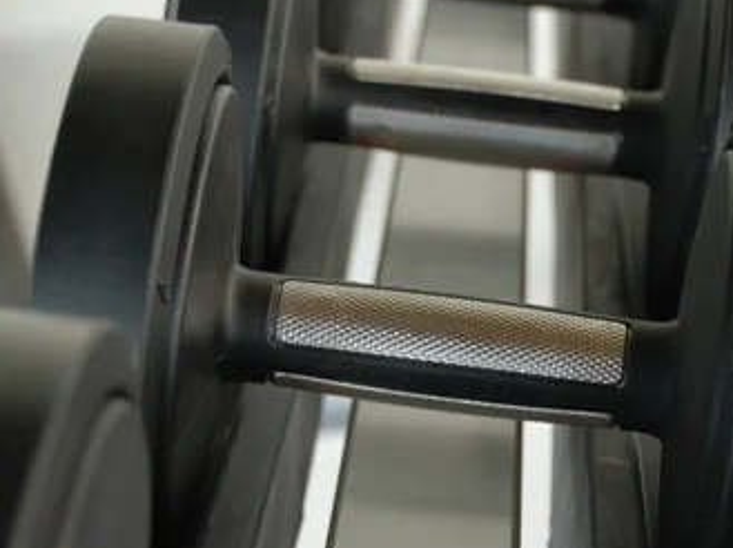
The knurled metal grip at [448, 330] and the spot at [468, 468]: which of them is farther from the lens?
the spot at [468, 468]
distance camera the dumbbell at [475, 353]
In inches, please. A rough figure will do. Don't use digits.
twenty-eight inches
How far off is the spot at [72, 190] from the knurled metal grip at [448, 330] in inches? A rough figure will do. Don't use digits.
five inches
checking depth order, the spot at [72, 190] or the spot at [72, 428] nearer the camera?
the spot at [72, 428]
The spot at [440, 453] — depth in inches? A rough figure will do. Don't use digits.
thirty-three inches
